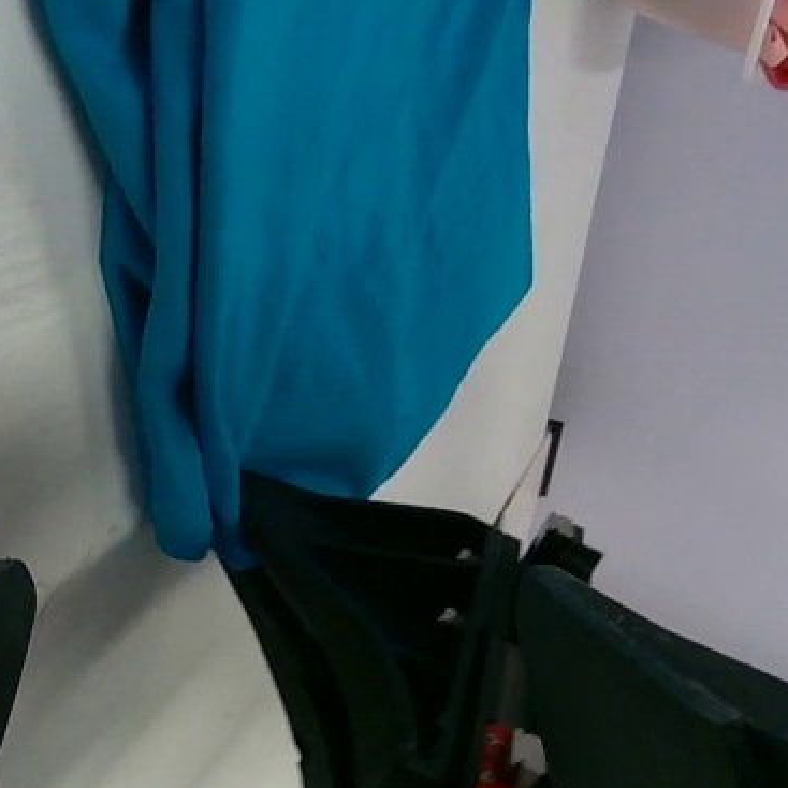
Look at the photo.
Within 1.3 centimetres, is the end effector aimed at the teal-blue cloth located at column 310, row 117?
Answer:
No
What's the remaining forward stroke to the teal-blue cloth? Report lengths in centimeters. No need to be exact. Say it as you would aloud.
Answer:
Eleven centimetres
